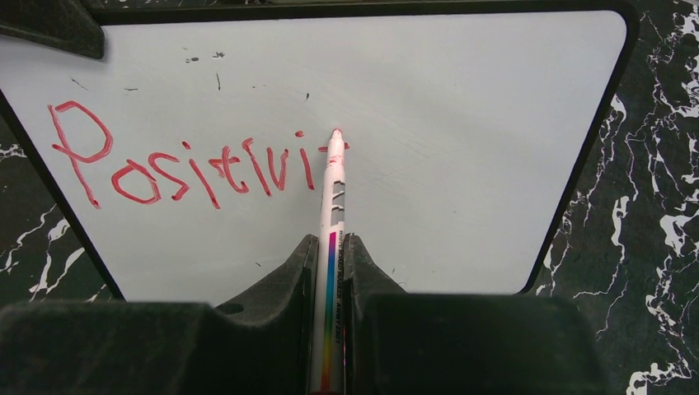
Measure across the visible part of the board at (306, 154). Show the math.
True size ~ 29.4 cm
Edge pixels: (38, 165), (589, 144)
Size in the image = sqrt((589 - 38)**2 + (165 - 144)**2) = 551 px
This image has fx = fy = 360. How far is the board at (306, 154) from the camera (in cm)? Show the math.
Distance from the camera = focal length * true size / size in the image = 360 * 29.4 / 551 = 19.2 cm
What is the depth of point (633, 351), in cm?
30.2
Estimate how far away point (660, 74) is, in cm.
38.5
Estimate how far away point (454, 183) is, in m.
0.209
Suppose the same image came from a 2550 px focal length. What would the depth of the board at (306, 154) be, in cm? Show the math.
Distance from the camera = focal length * true size / size in the image = 2550 * 29.4 / 551 = 136.1 cm
